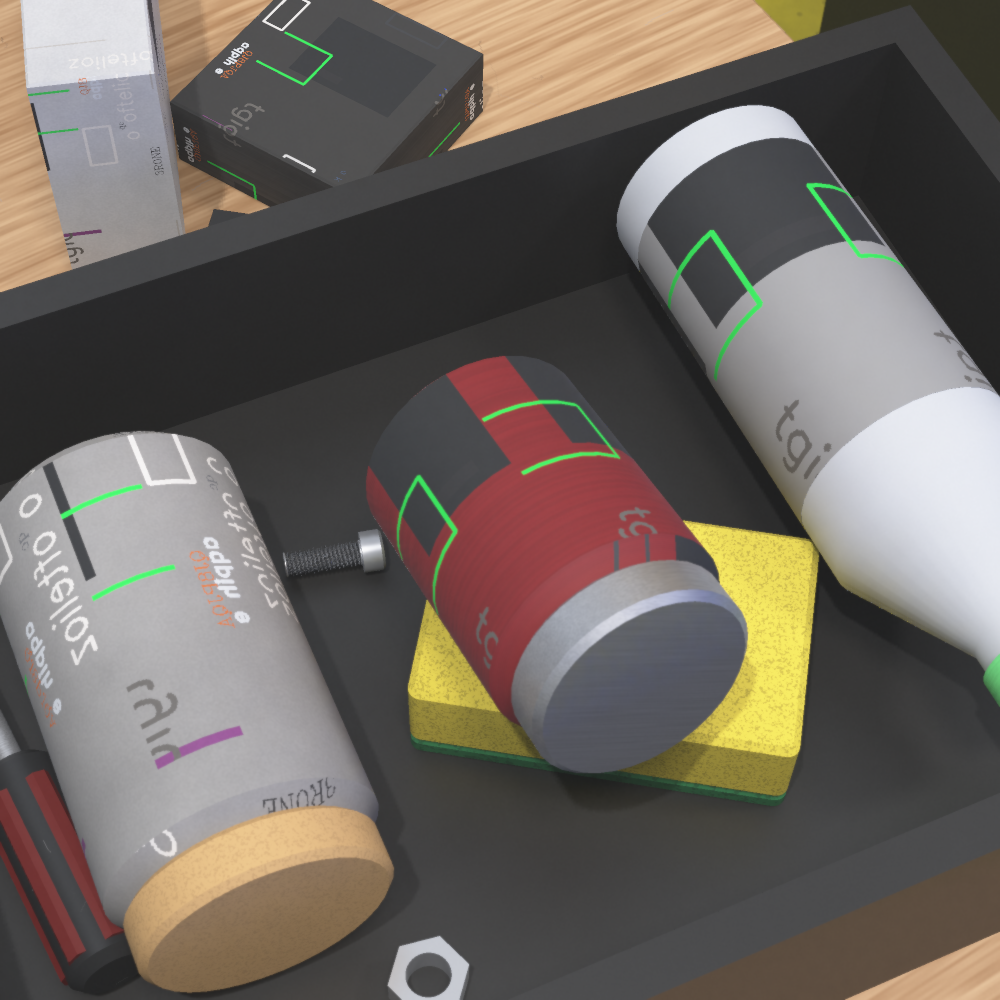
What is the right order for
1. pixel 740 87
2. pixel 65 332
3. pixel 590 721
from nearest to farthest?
pixel 590 721
pixel 65 332
pixel 740 87

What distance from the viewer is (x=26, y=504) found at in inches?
21.61

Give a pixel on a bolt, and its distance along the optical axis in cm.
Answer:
(338, 556), 61.5 cm

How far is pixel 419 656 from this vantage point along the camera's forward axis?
1.863ft

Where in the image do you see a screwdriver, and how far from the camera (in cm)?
(56, 873), 54.2 cm

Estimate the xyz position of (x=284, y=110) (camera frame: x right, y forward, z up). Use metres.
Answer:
(-0.072, 0.688, 0.130)

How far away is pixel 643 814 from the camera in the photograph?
0.58m

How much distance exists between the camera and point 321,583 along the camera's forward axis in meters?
0.62

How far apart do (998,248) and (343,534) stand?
218 mm

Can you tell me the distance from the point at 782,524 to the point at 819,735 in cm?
7.2

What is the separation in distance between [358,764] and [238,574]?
0.195 ft

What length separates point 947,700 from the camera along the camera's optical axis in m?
0.60

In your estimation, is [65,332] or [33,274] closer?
[65,332]

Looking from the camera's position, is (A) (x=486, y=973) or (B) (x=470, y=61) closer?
(A) (x=486, y=973)

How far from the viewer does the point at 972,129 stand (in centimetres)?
62.6

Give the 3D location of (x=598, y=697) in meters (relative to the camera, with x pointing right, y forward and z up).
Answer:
(0.024, 0.496, -0.048)

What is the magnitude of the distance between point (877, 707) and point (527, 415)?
0.15 m

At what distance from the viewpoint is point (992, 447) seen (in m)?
0.55

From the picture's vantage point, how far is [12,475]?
636 millimetres
